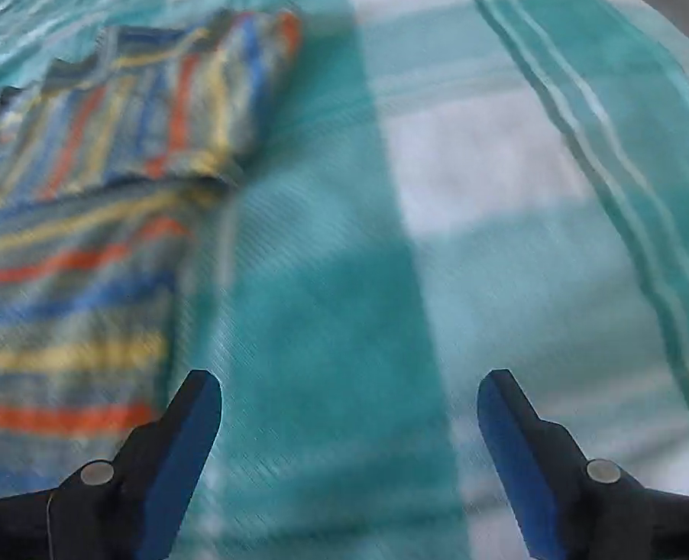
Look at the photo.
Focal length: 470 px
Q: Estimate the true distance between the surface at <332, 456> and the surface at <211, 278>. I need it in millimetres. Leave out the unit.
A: 84
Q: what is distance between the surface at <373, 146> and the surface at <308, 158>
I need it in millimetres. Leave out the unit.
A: 29
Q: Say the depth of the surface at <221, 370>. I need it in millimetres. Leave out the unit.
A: 154
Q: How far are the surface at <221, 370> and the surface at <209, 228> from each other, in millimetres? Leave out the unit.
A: 66
